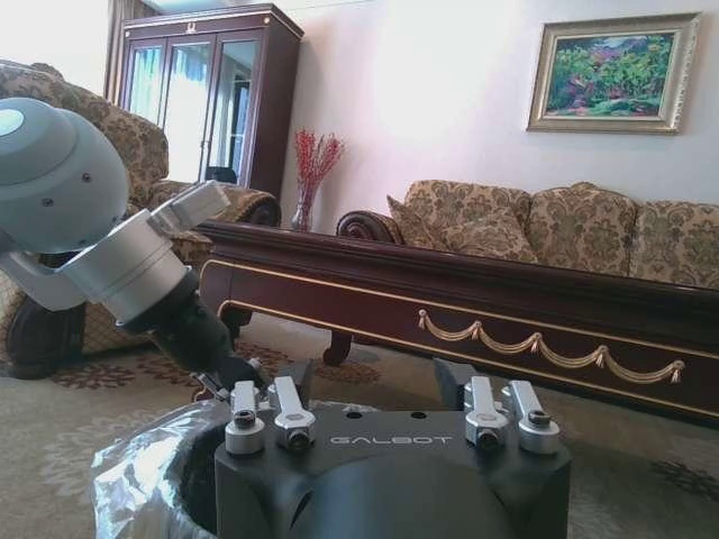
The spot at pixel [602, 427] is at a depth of 1.50 m.
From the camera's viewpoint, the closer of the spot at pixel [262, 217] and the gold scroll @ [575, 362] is the gold scroll @ [575, 362].
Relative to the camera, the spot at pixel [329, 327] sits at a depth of 1.00 m.
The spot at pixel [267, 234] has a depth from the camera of 1.03 m.
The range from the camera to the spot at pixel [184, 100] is 3.55 m.
